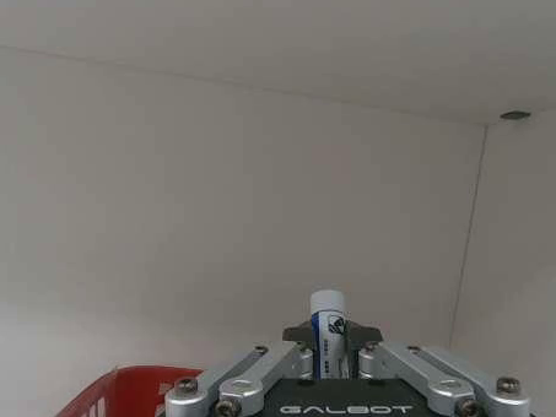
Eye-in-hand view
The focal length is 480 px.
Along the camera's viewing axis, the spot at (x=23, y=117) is 0.356m out.
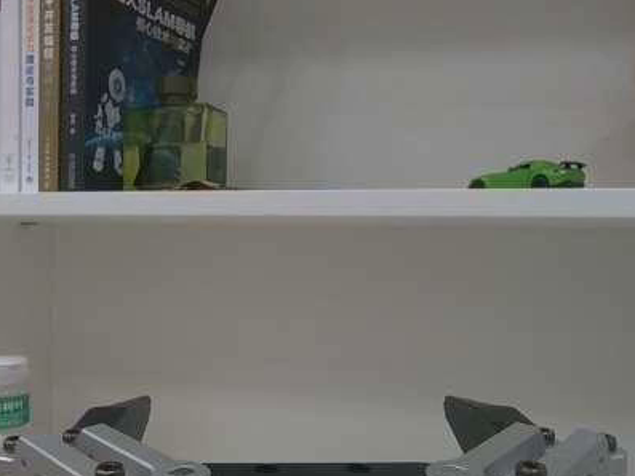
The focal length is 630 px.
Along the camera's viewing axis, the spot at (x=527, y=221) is 0.444m out.
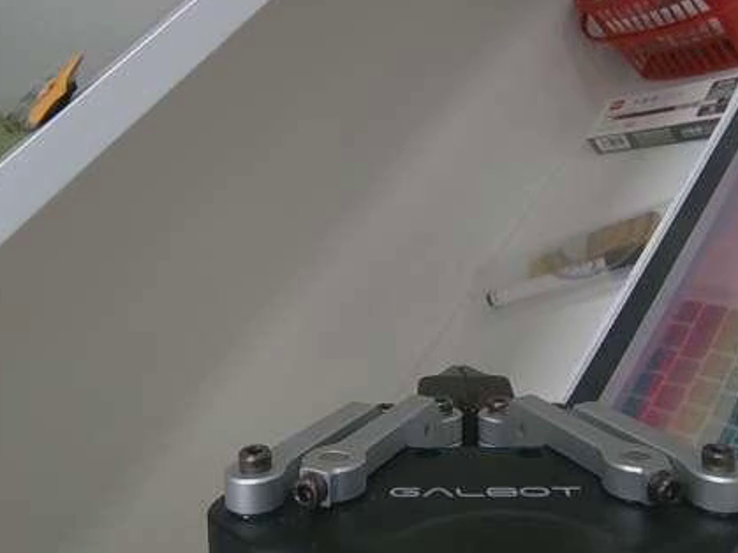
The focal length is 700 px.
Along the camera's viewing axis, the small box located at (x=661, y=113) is 0.591m out.
